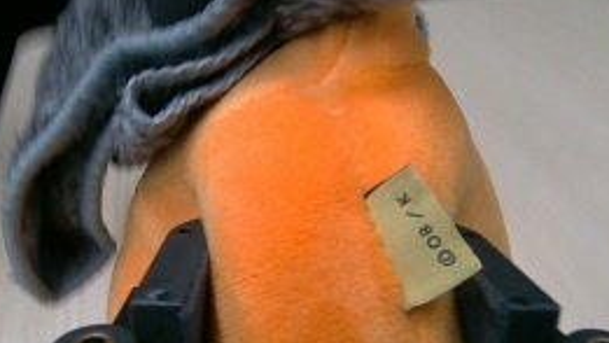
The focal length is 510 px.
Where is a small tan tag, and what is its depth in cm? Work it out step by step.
Location: (432, 257)
Edge pixels: (376, 186), (446, 291)
Span in the image = sqrt((446 - 376)^2 + (291 - 186)^2) = 126 px
Actual span ≈ 1.9 cm
Distance from the camera = focal length * actual span / span in the image = 510 * 1.9 / 126 = 7.7 cm
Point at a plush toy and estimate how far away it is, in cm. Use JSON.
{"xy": [269, 92], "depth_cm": 8.5}
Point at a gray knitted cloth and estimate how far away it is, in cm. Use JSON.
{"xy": [131, 75], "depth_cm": 9.9}
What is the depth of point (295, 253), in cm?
7.5
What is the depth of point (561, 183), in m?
0.282
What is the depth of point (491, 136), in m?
0.316
